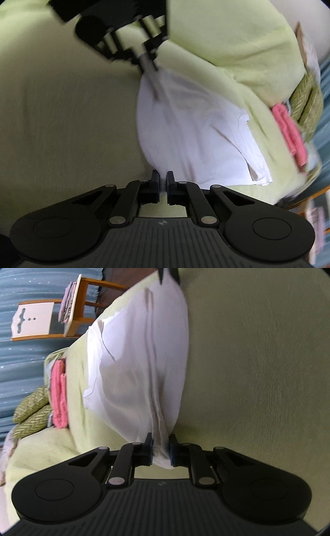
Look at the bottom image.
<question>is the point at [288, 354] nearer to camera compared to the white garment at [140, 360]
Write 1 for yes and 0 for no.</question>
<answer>1</answer>
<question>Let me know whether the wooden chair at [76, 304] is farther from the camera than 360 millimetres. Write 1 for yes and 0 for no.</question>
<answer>1</answer>
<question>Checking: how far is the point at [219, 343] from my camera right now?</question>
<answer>About 11.7 centimetres from the camera.</answer>
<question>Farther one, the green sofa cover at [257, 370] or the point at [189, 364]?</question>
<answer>The point at [189, 364], by depth.</answer>
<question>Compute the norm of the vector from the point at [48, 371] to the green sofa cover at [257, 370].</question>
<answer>My estimate is 143.0 centimetres.</answer>
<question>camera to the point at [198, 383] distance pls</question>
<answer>Its depth is about 13.6 centimetres.</answer>
